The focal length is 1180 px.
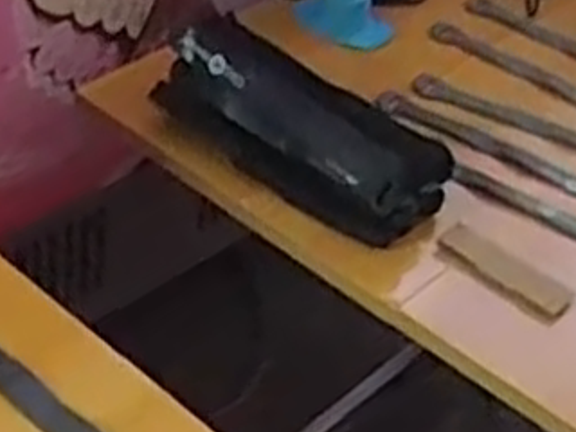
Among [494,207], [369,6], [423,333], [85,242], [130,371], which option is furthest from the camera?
[85,242]

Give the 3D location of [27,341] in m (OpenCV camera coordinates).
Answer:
(-0.139, 0.067, 0.623)

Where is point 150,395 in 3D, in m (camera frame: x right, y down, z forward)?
(-0.071, 0.092, 0.605)

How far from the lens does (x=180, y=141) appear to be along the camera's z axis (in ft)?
2.688

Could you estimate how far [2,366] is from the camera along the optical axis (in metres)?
0.603

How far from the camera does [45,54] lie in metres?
0.888

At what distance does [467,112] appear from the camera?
3.006ft

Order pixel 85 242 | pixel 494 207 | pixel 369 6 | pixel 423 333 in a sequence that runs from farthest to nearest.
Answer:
pixel 85 242 > pixel 369 6 > pixel 494 207 > pixel 423 333

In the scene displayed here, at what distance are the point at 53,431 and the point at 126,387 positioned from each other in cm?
4.9

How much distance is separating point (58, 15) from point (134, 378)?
0.366 m

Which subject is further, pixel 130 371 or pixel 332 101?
pixel 332 101

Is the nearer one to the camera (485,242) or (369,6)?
(485,242)

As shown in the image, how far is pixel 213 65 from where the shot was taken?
0.795 m

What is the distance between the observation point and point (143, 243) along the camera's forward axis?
3.898 feet

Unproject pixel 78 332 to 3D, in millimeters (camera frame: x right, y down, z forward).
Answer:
(-113, 63, 634)

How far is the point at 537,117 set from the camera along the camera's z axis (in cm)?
93.3

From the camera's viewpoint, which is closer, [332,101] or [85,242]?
[332,101]

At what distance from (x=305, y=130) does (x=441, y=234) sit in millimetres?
112

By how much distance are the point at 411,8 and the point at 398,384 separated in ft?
1.103

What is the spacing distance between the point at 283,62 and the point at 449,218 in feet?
0.496

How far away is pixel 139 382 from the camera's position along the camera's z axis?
608 millimetres

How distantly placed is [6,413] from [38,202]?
400 mm

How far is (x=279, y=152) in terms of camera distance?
2.581 feet
